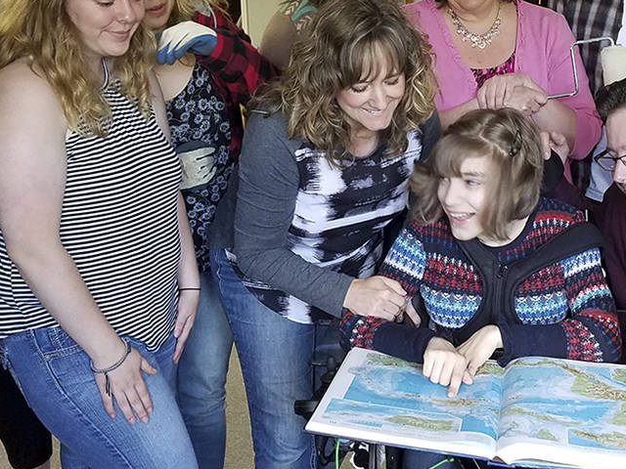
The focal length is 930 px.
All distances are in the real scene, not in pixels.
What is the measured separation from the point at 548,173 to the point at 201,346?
0.90 metres

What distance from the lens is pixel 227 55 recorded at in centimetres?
210

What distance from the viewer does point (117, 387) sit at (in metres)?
1.71

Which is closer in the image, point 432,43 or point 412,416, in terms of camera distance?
point 412,416

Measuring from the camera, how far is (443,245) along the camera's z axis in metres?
1.88

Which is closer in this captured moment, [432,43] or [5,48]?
[5,48]

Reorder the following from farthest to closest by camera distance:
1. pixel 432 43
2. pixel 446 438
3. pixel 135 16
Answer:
pixel 432 43
pixel 135 16
pixel 446 438

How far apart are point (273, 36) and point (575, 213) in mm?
892

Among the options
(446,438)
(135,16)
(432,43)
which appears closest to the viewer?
(446,438)

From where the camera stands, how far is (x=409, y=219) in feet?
6.27

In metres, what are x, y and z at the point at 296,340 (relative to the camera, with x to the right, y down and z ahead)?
(-0.03, 0.22, 1.97)

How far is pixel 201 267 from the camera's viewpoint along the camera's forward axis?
2.17 metres

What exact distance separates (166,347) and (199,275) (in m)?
0.21

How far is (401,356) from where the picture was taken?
1735 millimetres

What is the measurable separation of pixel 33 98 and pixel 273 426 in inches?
32.9

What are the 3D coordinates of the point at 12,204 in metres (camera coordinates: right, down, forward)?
(-0.49, -0.05, 1.57)

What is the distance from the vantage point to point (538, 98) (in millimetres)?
1941

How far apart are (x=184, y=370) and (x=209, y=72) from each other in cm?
71

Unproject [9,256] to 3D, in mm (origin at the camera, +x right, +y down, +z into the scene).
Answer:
(-524, 37, 1670)

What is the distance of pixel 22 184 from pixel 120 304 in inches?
12.5

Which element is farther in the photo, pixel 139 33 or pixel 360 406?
pixel 139 33

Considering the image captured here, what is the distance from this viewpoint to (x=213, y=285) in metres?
2.21

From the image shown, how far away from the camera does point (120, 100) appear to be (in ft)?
5.70
